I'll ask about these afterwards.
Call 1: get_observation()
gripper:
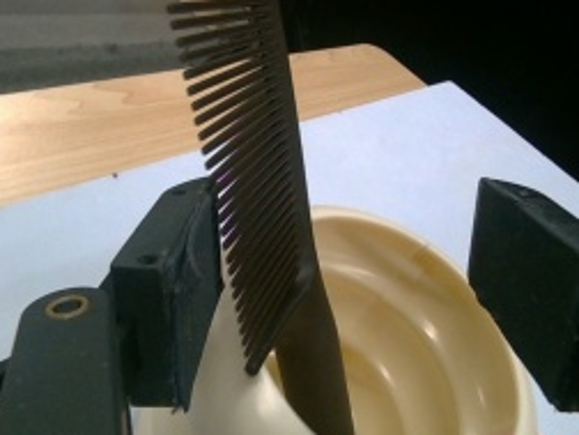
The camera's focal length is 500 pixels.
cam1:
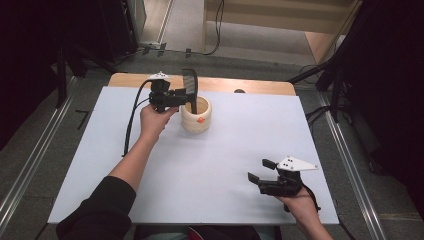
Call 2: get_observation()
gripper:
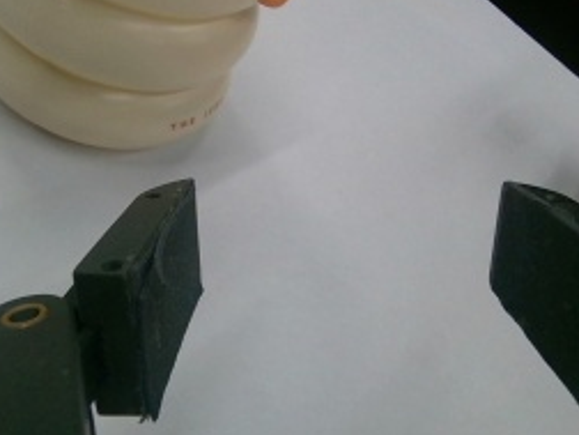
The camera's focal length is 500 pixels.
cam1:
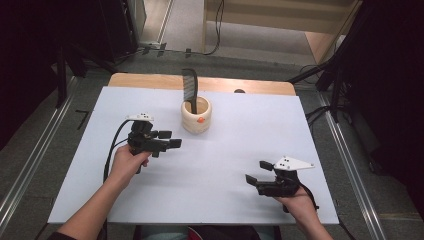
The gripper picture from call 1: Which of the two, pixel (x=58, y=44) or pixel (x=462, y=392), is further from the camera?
I'd go with pixel (x=58, y=44).

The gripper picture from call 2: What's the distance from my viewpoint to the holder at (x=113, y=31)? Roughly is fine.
0.15m, roughly.

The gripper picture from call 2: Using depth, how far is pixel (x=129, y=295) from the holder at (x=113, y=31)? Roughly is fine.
Approximately 0.11m.

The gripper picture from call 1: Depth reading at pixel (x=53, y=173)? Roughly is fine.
0.28m.

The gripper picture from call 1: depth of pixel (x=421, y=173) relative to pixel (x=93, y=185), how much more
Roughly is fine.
Close to 0.13m.

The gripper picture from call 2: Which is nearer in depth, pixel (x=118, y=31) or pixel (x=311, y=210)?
Pixel (x=118, y=31) is closest.

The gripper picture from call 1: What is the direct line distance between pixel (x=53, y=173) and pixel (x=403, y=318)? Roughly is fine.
The distance is about 0.21m.

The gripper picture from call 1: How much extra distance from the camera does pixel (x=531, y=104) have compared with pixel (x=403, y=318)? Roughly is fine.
That's about 0.96m.

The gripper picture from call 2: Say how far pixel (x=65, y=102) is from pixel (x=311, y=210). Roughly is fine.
0.11m or so.

